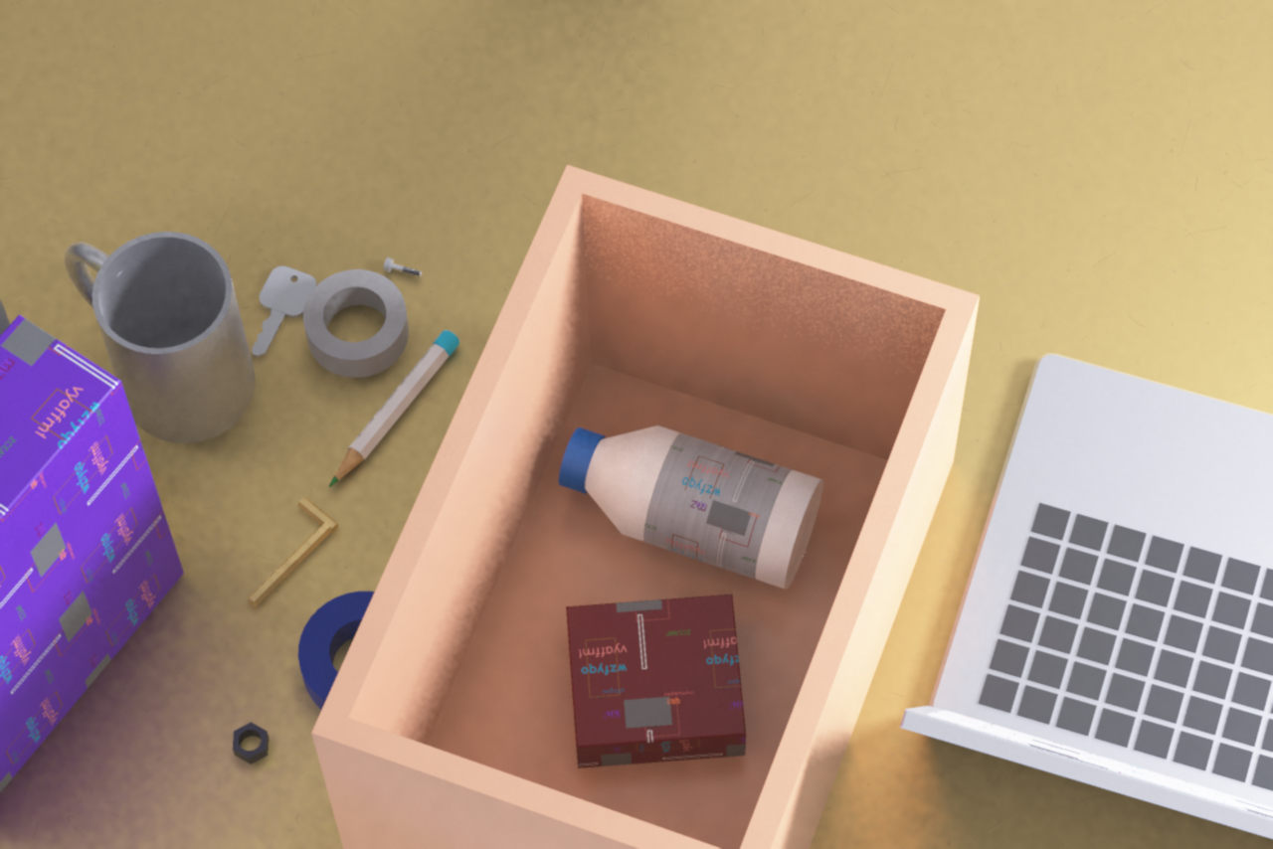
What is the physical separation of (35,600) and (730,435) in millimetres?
364

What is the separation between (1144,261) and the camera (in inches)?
67.28

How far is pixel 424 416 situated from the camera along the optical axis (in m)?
1.68

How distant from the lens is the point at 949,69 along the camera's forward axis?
5.786 ft

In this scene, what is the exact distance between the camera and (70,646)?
5.133 feet

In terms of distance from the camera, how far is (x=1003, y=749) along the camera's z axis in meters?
1.40

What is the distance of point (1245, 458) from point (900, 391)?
0.19 m

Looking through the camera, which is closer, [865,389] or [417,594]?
[417,594]

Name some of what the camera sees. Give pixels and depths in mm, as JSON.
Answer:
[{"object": "hex key", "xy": [300, 552], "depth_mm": 1636}]

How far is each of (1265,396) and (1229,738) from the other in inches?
7.57

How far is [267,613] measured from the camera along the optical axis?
162.7 centimetres

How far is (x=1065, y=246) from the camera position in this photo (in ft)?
5.62

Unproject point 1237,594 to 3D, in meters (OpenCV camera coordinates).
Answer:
(0.290, 0.082, 1.611)

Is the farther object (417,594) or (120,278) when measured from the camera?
(120,278)

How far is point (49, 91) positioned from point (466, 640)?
1.298 ft

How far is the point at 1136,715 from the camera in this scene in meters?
1.58

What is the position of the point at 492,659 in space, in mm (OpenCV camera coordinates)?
(-69, 114, 1611)
